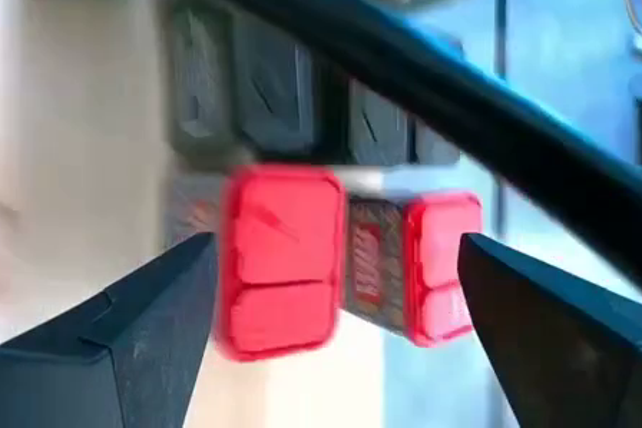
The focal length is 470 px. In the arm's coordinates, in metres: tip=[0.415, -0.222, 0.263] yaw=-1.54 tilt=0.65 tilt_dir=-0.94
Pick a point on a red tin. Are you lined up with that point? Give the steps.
Red tin: pixel (281, 276)
Where the gripper would land, going straight down: (248, 227)
Gap right in the picture ~ 0.011 m
Gap up in the picture ~ -0.017 m
Picture right, in the arm's axes = (cos(yaw), sin(yaw)) = (cos(-1.54), sin(-1.54)) = (0.031, -1.000)
Picture up, in the arm's axes = (-sin(yaw), cos(yaw)) = (1.000, 0.031)
Move = gap right * picture right + gap up * picture up = 0.011 * (0.031, -1.000) + (-0.017) * (1.000, 0.031) = (-0.017, -0.012) m
Goal = tip + move = (0.415, -0.222) + (-0.017, -0.012) = (0.398, -0.234) m
Distance to move = sqrt((-0.017)**2 + (-0.012)**2) = 0.021 m
Lined up (within 0.02 m)? 0.021 >= 0.02, so no
